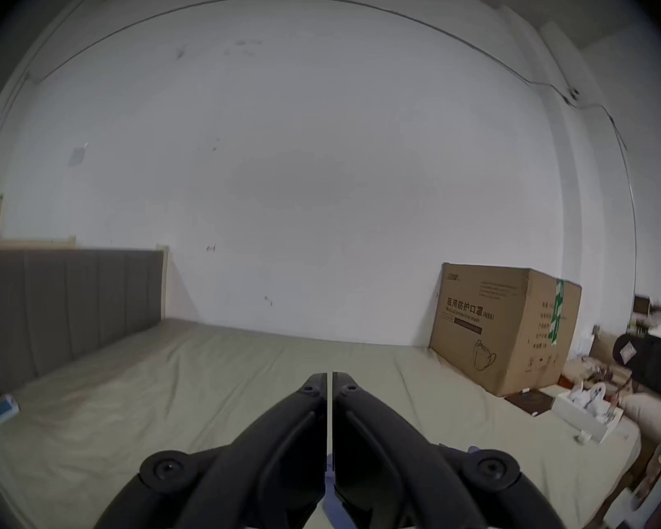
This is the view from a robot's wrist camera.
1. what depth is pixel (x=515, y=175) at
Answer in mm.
1293 mm.
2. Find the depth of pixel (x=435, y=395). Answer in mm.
654 mm.
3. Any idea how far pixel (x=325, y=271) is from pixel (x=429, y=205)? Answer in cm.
69.6 cm.
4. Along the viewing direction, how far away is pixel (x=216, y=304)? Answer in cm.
108.7 cm.
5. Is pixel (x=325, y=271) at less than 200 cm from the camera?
Yes.
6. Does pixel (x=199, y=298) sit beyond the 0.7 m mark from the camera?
Yes.
